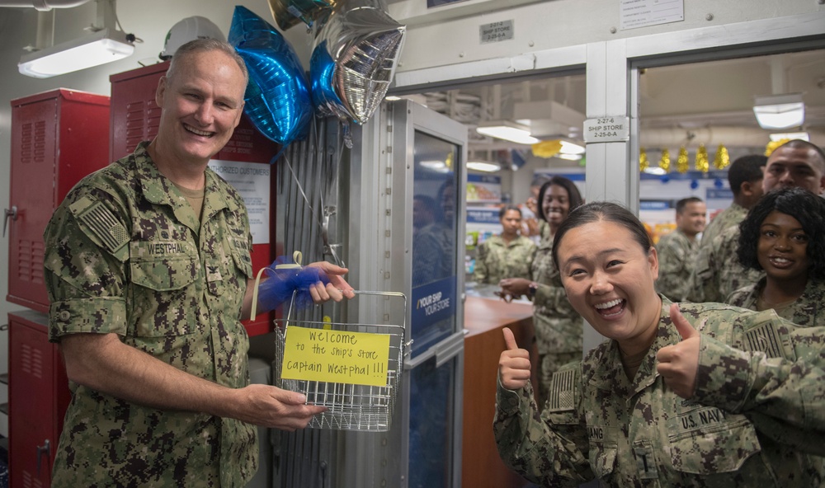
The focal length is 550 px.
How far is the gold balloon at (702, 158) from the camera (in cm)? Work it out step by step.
Edge pixels: (702, 144), (702, 172)
True size ~ 33.2 cm
Size in pixels = 172 - 144 = 28 px
Depth = focal length * true size / size in pixels = 550 * 33.2 / 28 = 652.1 cm
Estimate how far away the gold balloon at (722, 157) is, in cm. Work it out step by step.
Edge pixels: (723, 144), (718, 169)
True size ~ 29.8 cm
Size in pixels = sqrt((723 - 718)**2 + (169 - 144)**2) = 25 px
Depth = focal length * true size / size in pixels = 550 * 29.8 / 25 = 655.6 cm
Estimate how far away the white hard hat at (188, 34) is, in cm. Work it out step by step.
Edge pixels: (159, 57), (225, 35)
True size ~ 29.1 cm
Size in pixels = sqrt((225 - 159)**2 + (57 - 35)**2) = 70 px
Depth = focal length * true size / size in pixels = 550 * 29.1 / 70 = 228.6 cm
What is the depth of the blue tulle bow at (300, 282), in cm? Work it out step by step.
Edge pixels: (260, 282), (327, 282)
True size ~ 20.9 cm
Size in pixels = 327 - 260 = 67 px
Depth = focal length * true size / size in pixels = 550 * 20.9 / 67 = 171.6 cm
